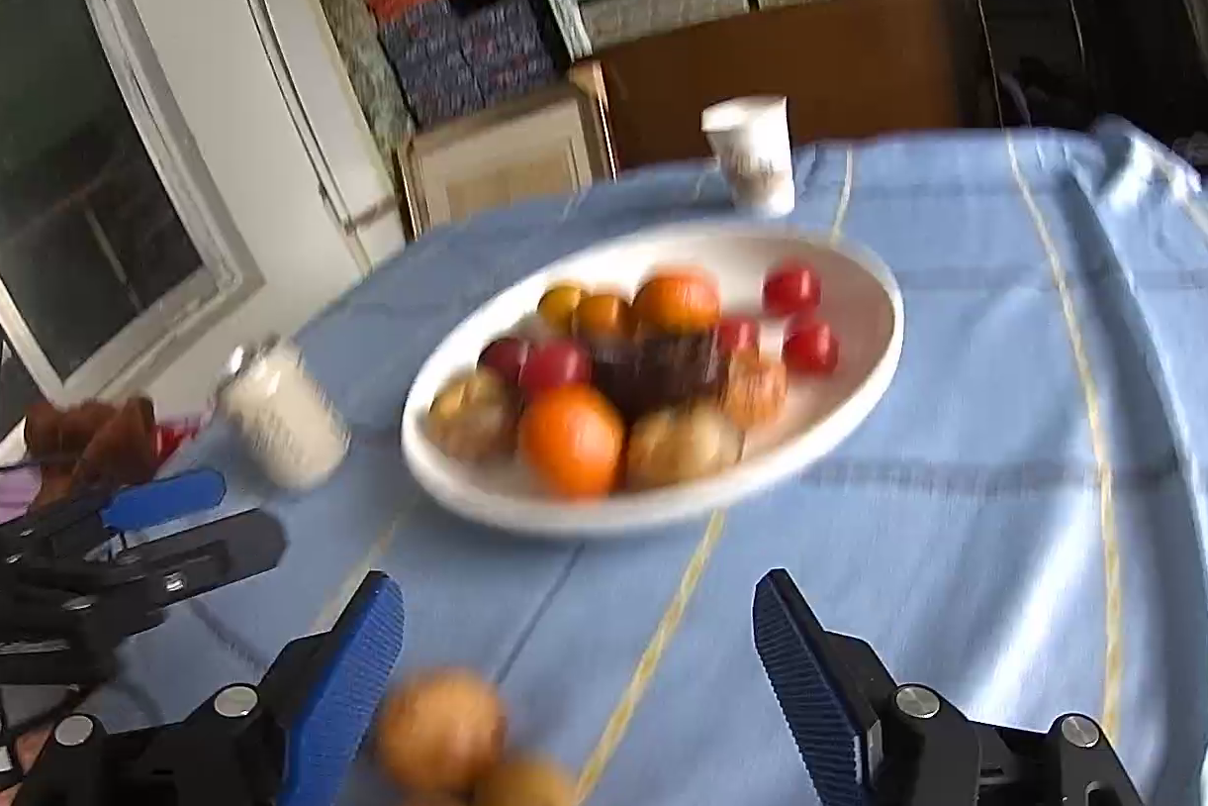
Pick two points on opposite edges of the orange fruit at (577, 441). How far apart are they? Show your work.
Physical size ≈ 4.1 cm
Edge pixels: (519, 441), (623, 441)
Size in the image = 623 - 519 = 104 px
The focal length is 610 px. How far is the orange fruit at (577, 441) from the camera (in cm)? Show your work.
Distance from the camera = focal length × physical size / size in the image = 610 × 4.1 / 104 = 24.0 cm
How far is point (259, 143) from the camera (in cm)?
129.1
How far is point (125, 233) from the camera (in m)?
1.117
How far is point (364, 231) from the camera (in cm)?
159.6
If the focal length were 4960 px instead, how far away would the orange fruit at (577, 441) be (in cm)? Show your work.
Distance from the camera = focal length × physical size / size in the image = 4960 × 4.1 / 104 = 195.5 cm
